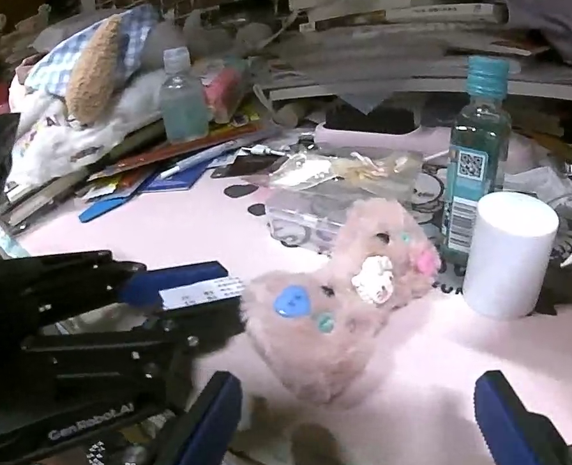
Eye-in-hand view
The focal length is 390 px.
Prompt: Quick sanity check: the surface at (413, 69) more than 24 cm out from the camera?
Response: yes

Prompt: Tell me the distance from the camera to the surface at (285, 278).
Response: 15.1 cm

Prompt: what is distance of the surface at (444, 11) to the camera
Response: 32.3 cm

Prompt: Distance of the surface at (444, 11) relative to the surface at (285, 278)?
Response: 33.1 cm

